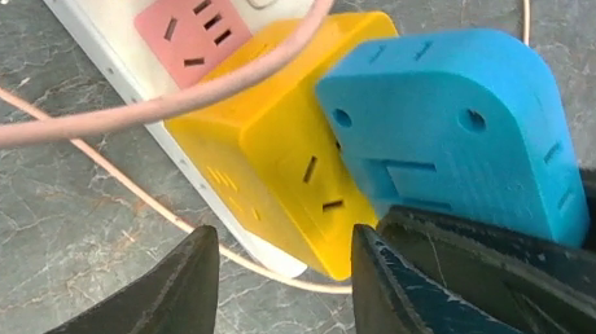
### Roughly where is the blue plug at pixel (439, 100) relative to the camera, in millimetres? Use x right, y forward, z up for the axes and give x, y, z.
30, 114, 14

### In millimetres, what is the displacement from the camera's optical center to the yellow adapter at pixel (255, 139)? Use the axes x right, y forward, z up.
-9, 142, 8

